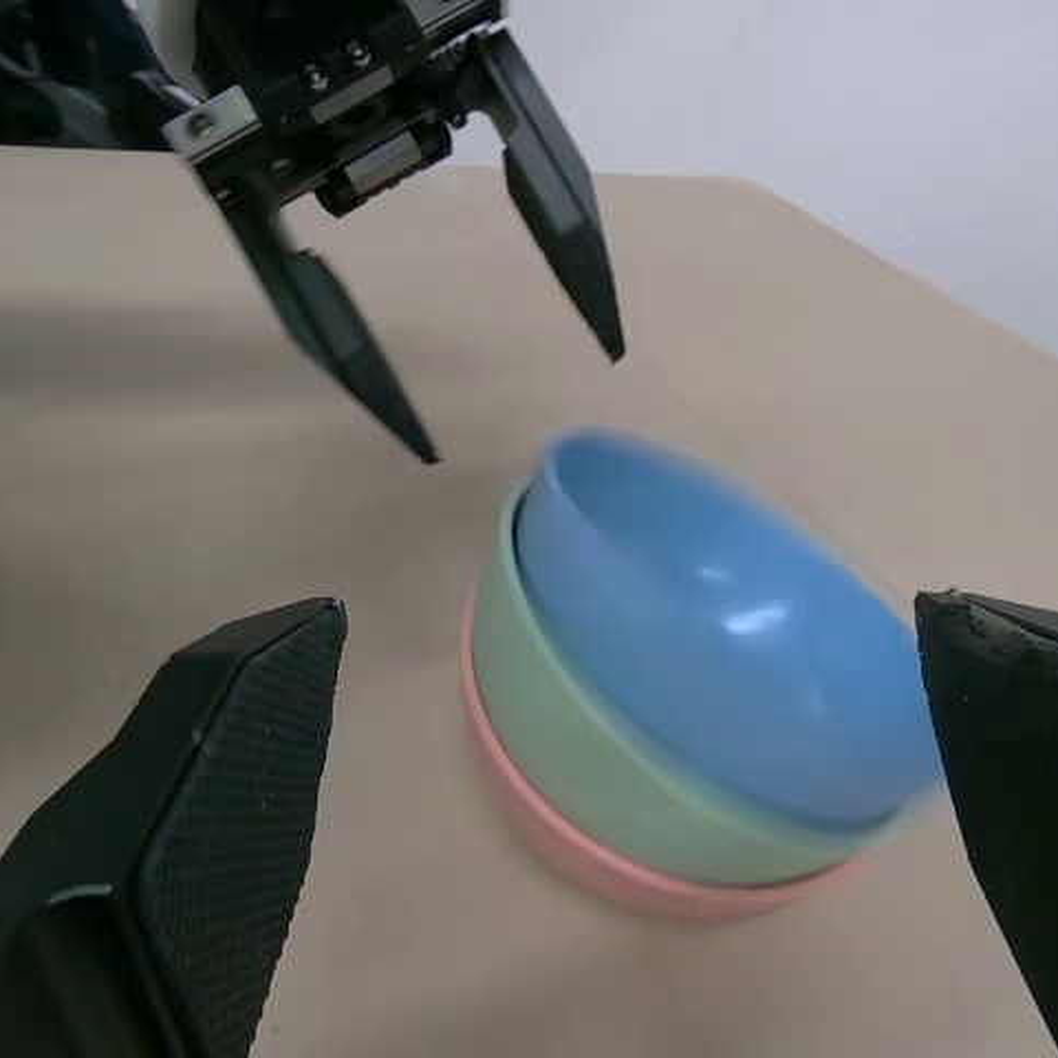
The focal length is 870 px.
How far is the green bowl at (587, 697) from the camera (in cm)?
21.3
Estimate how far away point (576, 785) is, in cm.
20.8
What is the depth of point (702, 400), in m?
0.47
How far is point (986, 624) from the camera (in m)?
0.09
